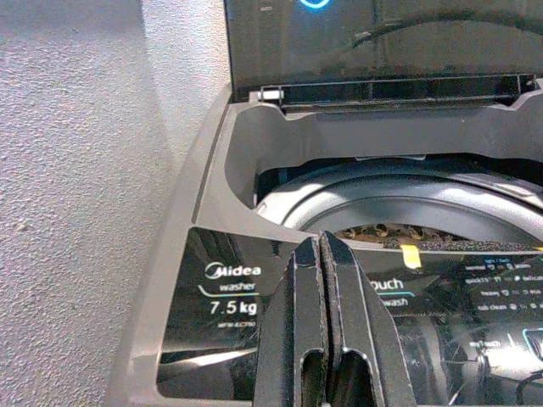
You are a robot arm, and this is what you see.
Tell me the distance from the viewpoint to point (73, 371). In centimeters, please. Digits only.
32.6
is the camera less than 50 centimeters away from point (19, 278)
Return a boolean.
true
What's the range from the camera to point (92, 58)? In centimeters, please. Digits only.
38.3
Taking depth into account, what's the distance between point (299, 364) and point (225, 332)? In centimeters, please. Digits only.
7.5
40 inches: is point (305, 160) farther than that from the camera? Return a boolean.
false
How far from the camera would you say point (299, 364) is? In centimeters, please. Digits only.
6.3
